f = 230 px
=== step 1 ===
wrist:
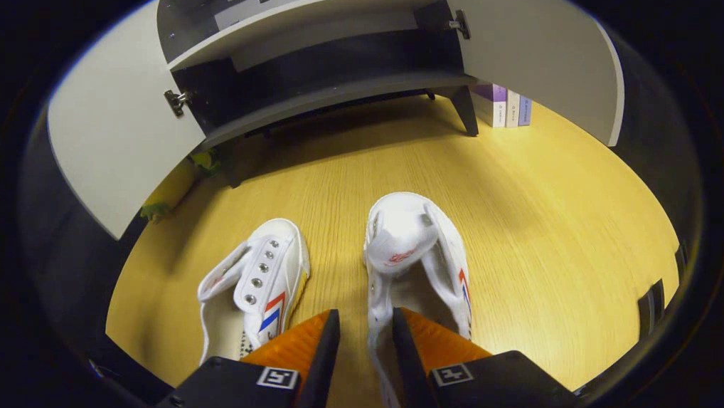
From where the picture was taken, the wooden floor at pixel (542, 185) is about 24.2 centimeters away.
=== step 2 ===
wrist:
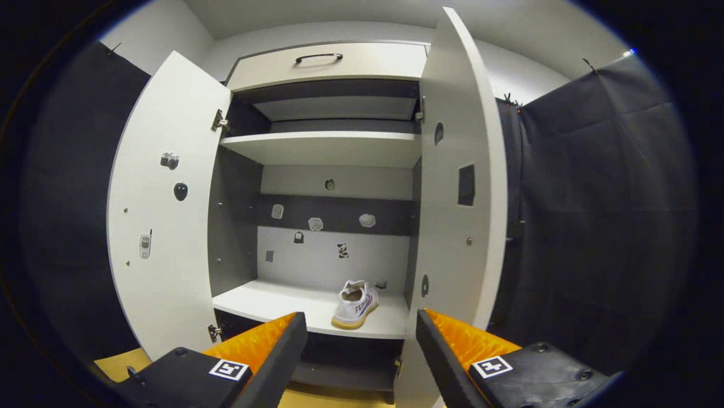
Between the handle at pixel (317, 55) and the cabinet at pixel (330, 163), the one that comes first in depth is the handle.
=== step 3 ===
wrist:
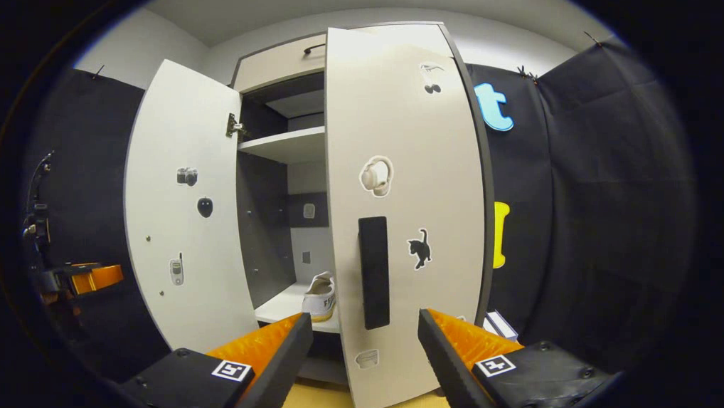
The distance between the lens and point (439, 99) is 32.8 centimeters.
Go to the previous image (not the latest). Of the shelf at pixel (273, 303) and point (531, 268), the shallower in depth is the shelf at pixel (273, 303).
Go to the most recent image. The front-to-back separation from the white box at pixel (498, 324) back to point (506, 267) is 36.4 centimeters.
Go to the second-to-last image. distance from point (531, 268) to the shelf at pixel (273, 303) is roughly 102.1 centimeters
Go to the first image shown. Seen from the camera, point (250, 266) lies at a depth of 17.9 centimeters.
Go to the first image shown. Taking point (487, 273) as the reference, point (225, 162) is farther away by 20.6 centimeters.
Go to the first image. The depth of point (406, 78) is 29.6 centimeters.
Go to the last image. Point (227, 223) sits 39.4 centimeters from the camera.
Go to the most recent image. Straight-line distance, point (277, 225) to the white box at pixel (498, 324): 71.5 centimeters.
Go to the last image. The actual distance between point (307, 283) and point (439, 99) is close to 67.9 centimeters.
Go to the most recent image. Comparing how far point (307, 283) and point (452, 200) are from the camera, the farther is point (307, 283).
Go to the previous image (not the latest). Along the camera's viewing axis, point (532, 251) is 79.8 centimeters out.
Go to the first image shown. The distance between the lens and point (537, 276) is 16.5 centimeters.
